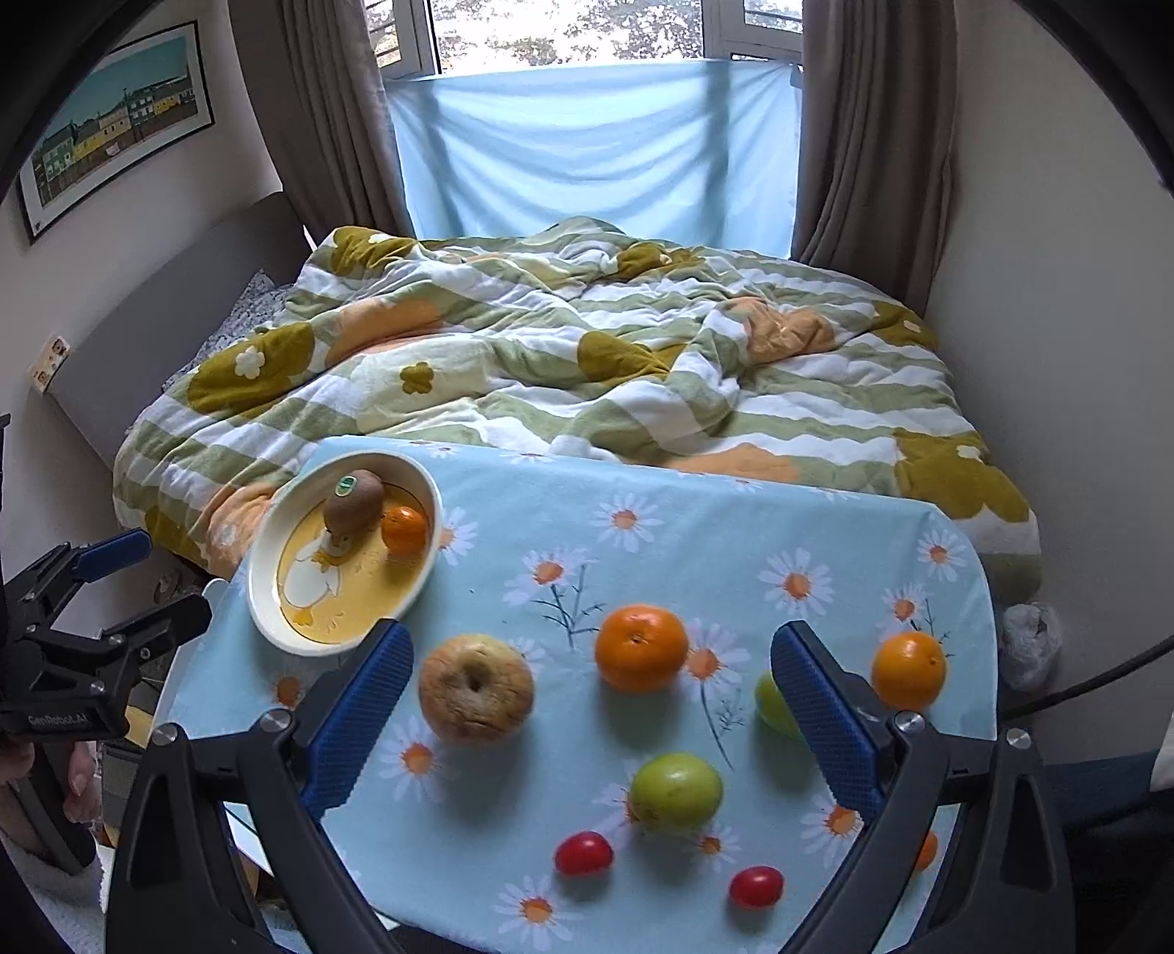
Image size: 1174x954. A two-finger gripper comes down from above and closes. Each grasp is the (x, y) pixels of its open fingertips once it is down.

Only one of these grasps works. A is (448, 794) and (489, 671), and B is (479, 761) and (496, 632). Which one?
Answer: B

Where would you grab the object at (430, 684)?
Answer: [[437, 750], [525, 642]]

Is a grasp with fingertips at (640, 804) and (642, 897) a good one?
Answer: No

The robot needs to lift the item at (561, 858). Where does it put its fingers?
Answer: [[547, 833], [625, 873]]

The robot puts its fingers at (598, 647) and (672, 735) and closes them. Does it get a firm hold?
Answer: No

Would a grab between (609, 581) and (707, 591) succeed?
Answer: No

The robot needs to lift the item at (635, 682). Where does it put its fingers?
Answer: [[580, 650], [701, 661]]

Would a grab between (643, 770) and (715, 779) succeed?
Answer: No

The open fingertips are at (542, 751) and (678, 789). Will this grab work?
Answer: No

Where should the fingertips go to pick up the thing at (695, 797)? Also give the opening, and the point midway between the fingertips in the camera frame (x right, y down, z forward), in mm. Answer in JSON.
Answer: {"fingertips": [[668, 849], [678, 736]], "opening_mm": 73, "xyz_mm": [50, 170, 220]}

